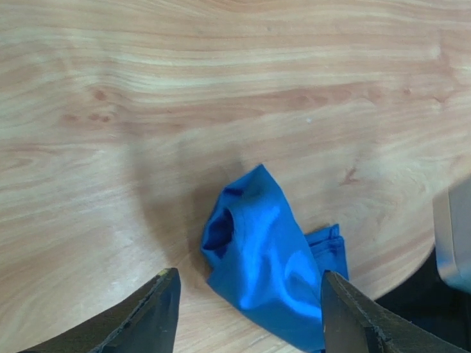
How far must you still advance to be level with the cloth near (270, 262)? Something like 4.2 cm.
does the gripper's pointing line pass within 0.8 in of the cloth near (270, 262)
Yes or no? no
